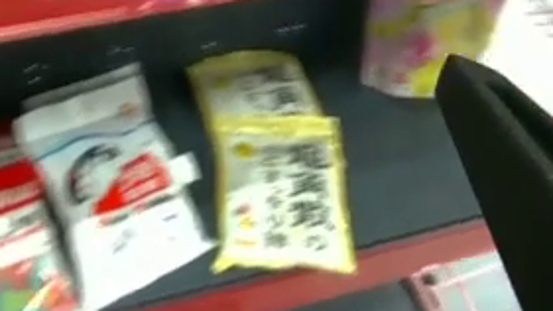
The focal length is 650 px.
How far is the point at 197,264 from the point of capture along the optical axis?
2.032ft

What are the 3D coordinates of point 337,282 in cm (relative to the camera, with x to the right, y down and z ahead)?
(5.5, 12.3, 66.1)

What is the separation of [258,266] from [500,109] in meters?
0.516

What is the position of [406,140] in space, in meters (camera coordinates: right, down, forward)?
(0.141, -0.017, 0.765)

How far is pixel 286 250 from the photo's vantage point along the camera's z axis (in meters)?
0.627

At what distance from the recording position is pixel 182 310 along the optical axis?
60.5cm

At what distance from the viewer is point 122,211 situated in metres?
0.605

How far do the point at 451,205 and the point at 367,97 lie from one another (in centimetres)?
15.7

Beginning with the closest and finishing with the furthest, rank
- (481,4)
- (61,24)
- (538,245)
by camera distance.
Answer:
(538,245)
(61,24)
(481,4)

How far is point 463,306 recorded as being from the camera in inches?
46.35

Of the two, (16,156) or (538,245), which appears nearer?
(538,245)

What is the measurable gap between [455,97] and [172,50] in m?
0.651

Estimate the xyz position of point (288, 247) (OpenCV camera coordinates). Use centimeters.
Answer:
(0.8, 8.6, 62.8)

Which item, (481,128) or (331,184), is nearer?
(481,128)

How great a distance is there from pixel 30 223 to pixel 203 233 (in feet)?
0.547

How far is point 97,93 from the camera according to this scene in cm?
65.4

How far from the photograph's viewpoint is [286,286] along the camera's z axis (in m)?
0.636

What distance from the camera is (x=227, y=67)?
0.769m

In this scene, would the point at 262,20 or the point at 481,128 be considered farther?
the point at 262,20

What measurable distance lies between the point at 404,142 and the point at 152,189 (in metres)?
0.299

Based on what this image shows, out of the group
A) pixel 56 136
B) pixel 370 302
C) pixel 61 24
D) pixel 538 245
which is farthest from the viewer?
pixel 370 302

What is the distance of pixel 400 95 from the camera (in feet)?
2.640

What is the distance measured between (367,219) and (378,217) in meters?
0.013
